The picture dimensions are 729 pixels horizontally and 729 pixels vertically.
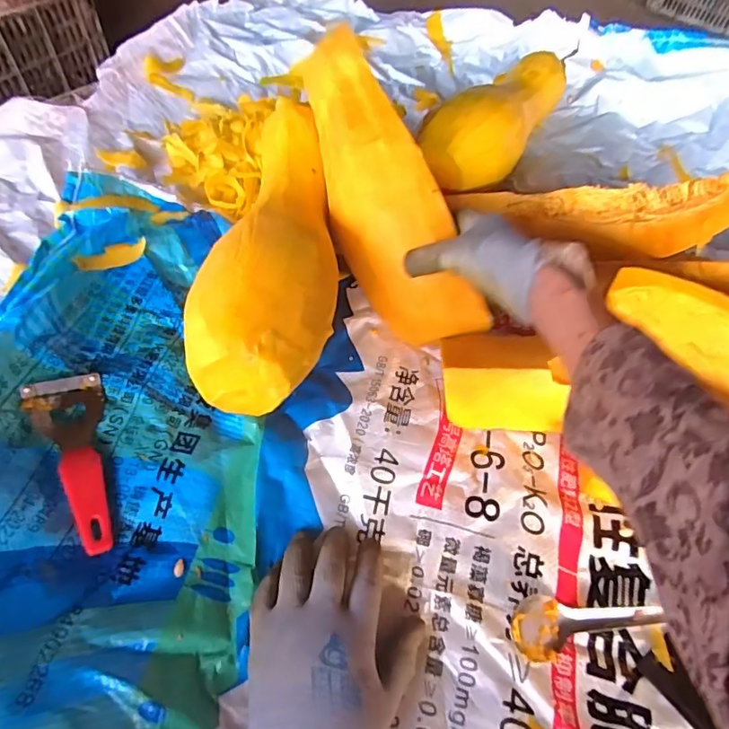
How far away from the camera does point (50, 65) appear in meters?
1.010

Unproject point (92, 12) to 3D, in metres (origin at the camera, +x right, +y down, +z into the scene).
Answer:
(-0.545, -0.704, 1.030)

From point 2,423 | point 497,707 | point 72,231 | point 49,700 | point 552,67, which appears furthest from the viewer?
point 552,67

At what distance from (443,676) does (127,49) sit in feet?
2.762

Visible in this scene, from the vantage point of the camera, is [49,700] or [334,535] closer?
[49,700]

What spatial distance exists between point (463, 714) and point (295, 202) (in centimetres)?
45.4

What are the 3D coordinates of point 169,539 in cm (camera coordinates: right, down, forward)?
(-15.0, 13.4, 39.6)

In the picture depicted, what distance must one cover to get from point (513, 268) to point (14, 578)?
0.415 meters

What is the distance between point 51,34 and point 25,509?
3.335 feet

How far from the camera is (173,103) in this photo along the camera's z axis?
728mm

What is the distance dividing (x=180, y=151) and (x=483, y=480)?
532mm

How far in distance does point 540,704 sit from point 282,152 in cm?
55.5

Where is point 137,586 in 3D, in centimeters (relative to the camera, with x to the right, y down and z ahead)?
(-16.5, 16.2, 37.5)

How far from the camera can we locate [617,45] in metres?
0.768

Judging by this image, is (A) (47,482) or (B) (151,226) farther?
(B) (151,226)

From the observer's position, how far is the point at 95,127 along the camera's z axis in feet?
2.186

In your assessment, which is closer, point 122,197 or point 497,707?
point 497,707

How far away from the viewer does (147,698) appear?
333 millimetres

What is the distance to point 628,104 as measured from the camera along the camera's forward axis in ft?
2.596

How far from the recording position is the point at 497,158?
59.4 cm

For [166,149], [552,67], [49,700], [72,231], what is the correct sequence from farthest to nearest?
[552,67], [166,149], [72,231], [49,700]

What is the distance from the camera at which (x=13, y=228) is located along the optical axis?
1.824ft

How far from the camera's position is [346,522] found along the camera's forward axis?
42.2 cm
